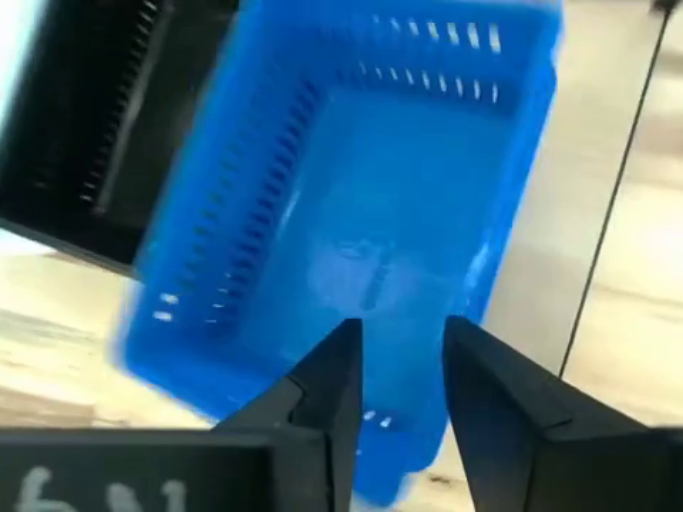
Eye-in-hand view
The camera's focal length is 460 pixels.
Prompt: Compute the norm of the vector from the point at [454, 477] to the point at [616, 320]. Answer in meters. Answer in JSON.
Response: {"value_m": 0.124}

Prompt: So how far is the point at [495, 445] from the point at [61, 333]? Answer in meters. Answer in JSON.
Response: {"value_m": 0.330}

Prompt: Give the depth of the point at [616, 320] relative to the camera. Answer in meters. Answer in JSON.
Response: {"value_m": 0.238}

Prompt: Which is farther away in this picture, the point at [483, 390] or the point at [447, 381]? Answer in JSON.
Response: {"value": "point at [447, 381]"}

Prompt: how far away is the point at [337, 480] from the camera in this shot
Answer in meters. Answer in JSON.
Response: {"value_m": 0.062}

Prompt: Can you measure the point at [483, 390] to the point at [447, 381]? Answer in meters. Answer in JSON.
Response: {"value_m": 0.021}

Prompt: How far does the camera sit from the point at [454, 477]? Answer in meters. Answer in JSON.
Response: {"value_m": 0.255}

